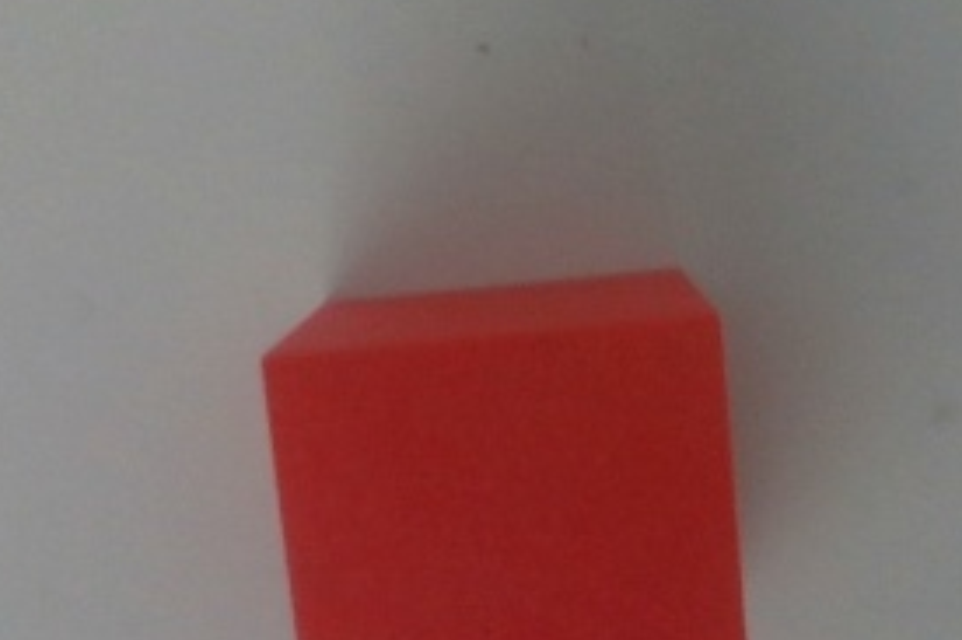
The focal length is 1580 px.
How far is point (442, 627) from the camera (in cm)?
16.6
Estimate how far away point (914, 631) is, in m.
0.22
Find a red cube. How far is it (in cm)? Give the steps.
Position in the image: (501, 421)
Edge pixels: (287, 550), (733, 510)
Span in pixels = √((733 - 287)² + (550 - 510)²) = 448 px
True span ≈ 4.7 cm
Depth = focal length × true span / span in pixels = 1580 × 4.7 / 448 = 16.6 cm
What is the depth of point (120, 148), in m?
0.21
